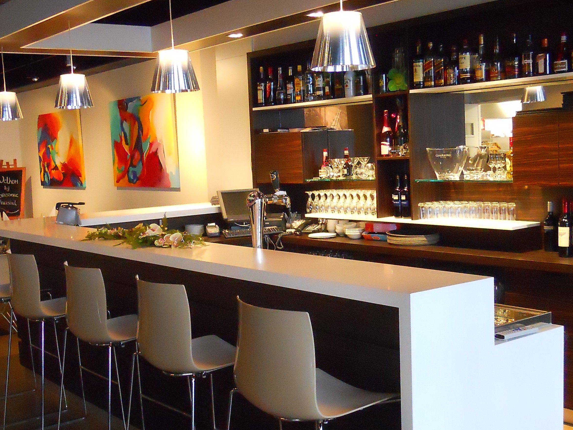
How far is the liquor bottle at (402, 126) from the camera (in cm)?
541.2
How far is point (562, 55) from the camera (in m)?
4.494
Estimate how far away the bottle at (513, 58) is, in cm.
462.3
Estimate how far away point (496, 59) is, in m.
4.780
